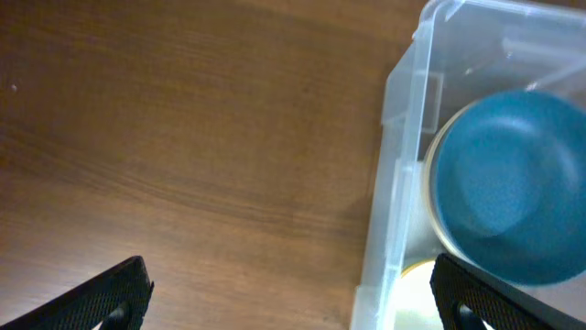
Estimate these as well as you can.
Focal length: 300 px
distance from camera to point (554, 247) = 323 mm
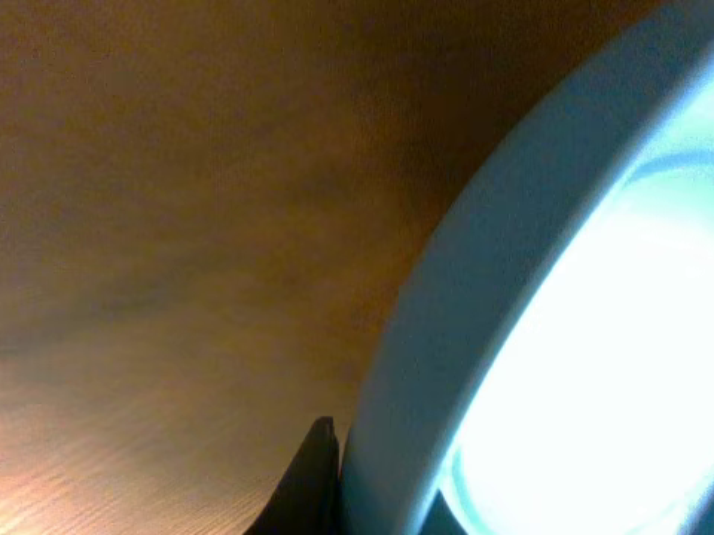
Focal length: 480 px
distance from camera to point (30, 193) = 99 mm
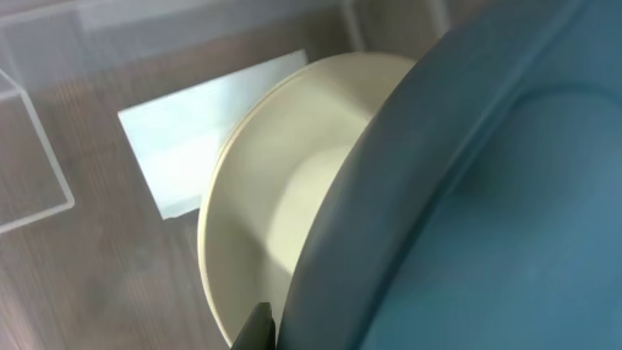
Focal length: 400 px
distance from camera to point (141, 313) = 242 mm
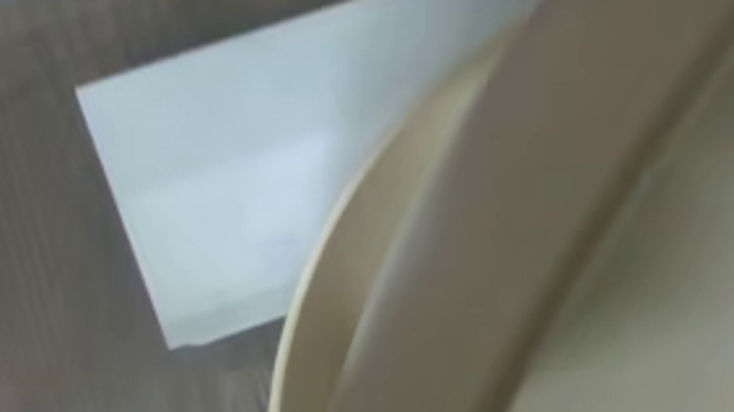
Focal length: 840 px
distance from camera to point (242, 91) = 211 mm
